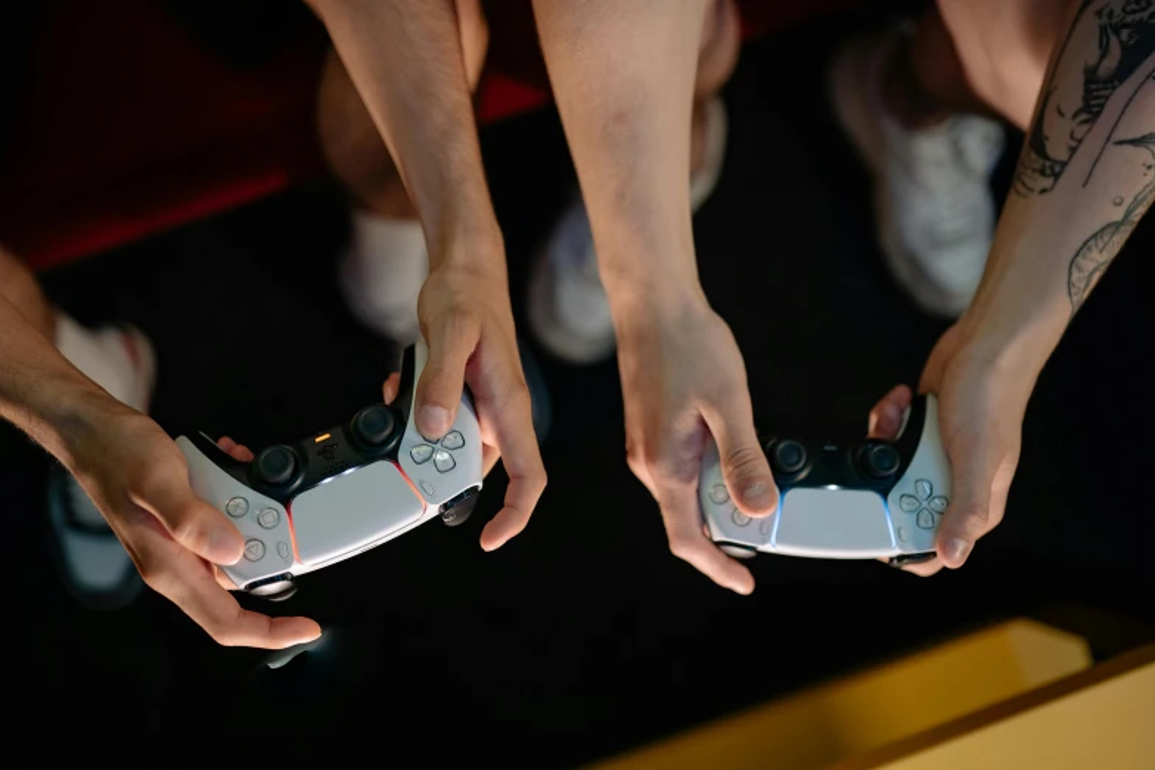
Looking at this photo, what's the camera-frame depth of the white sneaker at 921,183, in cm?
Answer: Around 101.1 cm.
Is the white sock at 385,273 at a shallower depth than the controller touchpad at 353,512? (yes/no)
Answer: No.
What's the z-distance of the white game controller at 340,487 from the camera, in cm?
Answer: About 72.2 cm from the camera.
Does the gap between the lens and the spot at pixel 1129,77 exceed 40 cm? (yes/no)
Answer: Yes.
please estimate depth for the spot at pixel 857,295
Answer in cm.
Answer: Somewhere near 103.3 cm.
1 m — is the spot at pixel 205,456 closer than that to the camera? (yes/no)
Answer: Yes.
